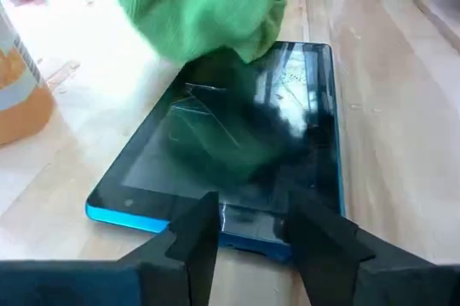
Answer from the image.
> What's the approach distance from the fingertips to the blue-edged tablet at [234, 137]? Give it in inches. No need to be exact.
2 in
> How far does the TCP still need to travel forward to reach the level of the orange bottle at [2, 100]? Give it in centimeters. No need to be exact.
6 cm
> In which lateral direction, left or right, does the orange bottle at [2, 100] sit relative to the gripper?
Left
